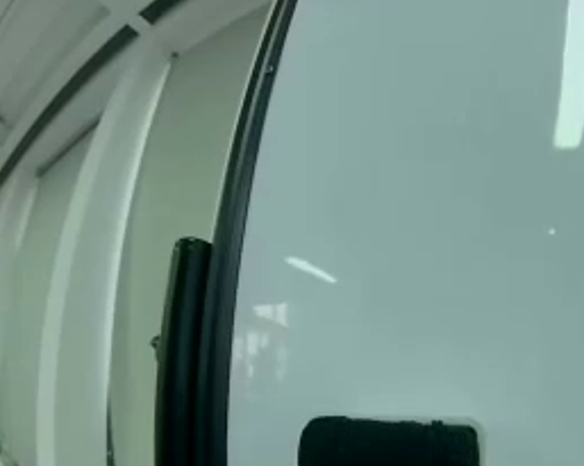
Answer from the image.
<question>Find which of the point at (230, 380) and the point at (455, 242) lies farther from the camera.</question>
<answer>point at (230, 380)</answer>
<question>What is the distance between the point at (485, 235) and the point at (366, 251), measured point to point? I need it in cm. Number only.</question>
<answer>4.6</answer>
<question>Order the point at (164, 194) and the point at (378, 437) by distance to the camera: which is closest?</question>
<answer>point at (378, 437)</answer>
